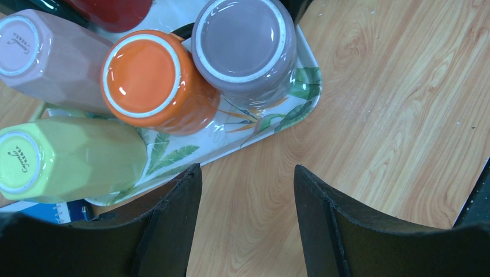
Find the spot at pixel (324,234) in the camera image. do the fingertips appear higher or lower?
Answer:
higher
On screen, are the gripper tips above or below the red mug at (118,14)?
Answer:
below
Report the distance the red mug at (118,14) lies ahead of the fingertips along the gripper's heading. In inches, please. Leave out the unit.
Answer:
8.0
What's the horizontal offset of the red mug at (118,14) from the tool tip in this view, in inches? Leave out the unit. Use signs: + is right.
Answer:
-5.7
